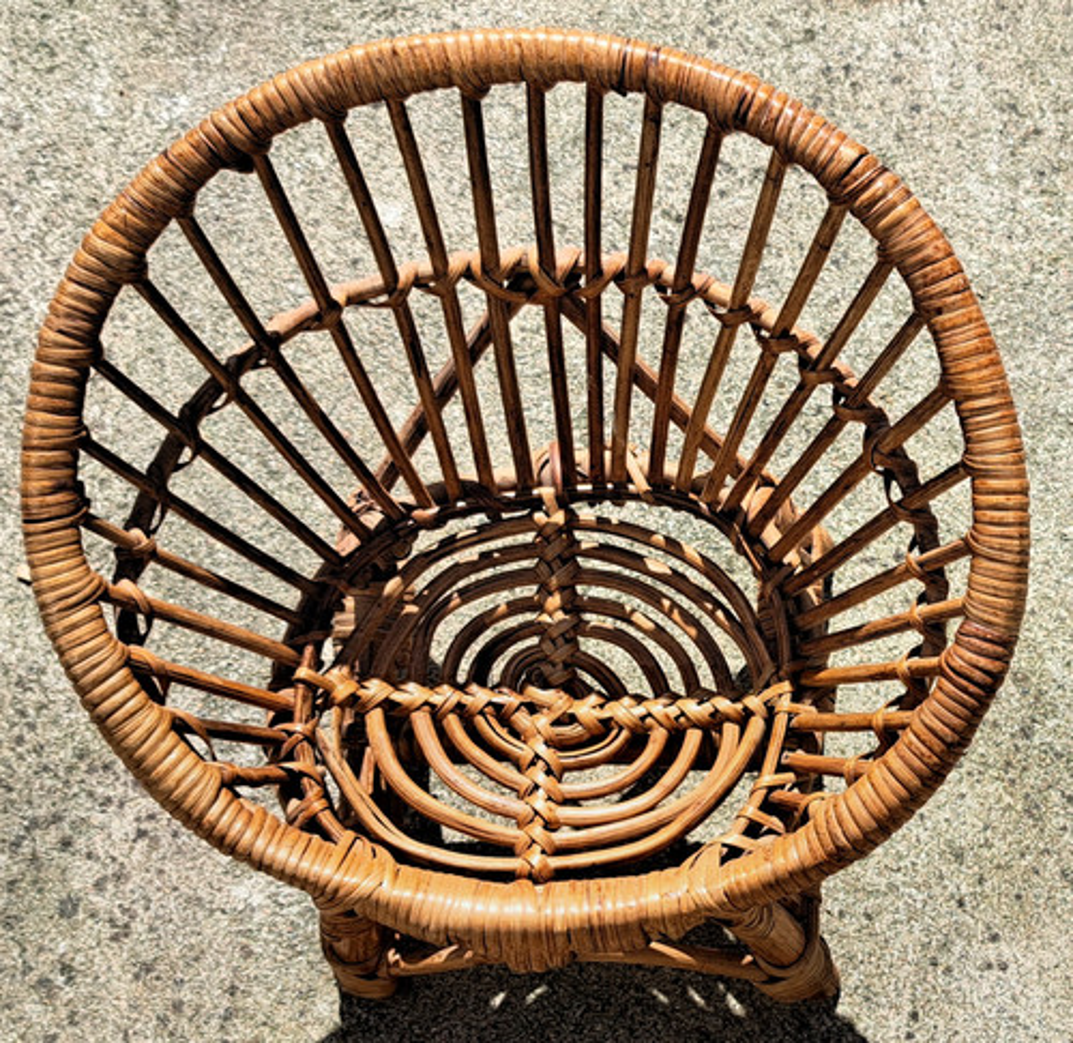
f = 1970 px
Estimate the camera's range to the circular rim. Approx. 878 mm.
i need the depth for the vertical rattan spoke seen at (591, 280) Approx. 970 mm.
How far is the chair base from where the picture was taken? Approx. 994 mm.
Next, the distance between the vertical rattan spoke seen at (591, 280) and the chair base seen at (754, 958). Approx. 350 mm.
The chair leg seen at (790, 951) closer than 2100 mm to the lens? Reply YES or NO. YES.
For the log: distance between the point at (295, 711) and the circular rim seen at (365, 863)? Approx. 138 mm.
